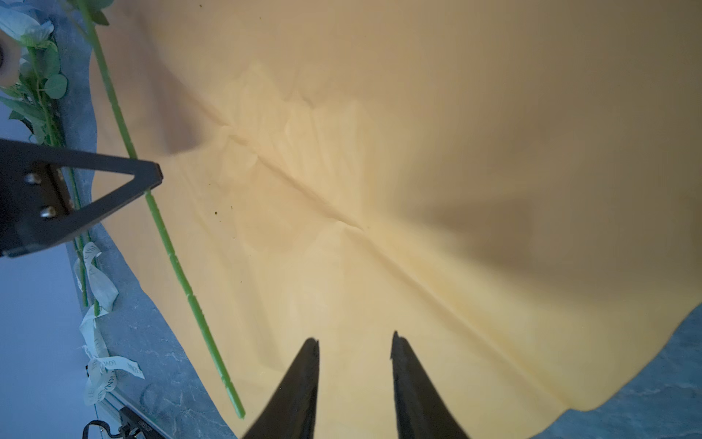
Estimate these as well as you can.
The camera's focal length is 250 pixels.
Estimate the real-world distance between pixel (525, 79) and pixel (142, 237). Answer: 44.0 cm
How far does pixel (142, 237) lie from the point of view of this shot? Answer: 33.6 cm
Not the pixel distance, the real one: how far is pixel (486, 423) from pixel (187, 259)? Answer: 31.2 cm
For this photo, is pixel (238, 288) or pixel (486, 423) closer to the camera? Answer: pixel (486, 423)
is pixel (613, 266) nearer to camera compared to pixel (187, 259) Answer: yep
In this picture, how far from the camera is pixel (336, 249)? Answer: 17.6 cm
the depth at pixel (525, 79)? Answer: 11.2 cm
